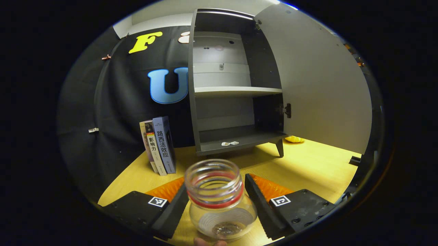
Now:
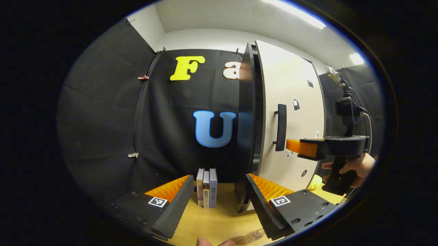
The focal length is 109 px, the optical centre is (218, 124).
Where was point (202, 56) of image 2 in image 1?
[160, 31]
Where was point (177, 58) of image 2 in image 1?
[138, 37]
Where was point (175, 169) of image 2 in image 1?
[134, 139]
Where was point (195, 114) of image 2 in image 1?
[149, 74]
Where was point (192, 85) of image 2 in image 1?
[148, 53]
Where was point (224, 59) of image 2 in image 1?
[181, 31]
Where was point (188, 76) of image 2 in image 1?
[145, 47]
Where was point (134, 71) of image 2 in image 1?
[100, 54]
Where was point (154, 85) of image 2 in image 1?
[115, 61]
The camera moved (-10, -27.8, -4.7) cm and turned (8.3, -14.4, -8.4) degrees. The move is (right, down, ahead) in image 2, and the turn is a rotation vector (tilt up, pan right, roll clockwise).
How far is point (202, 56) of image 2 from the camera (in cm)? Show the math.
Same point in image 1: (160, 31)
Lens distortion: too large to triangulate
Depth by eye ≈ 85.7 cm
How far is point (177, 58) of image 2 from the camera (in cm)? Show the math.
Same point in image 1: (138, 37)
Lens distortion: too large to triangulate
Depth by eye ≈ 81.8 cm
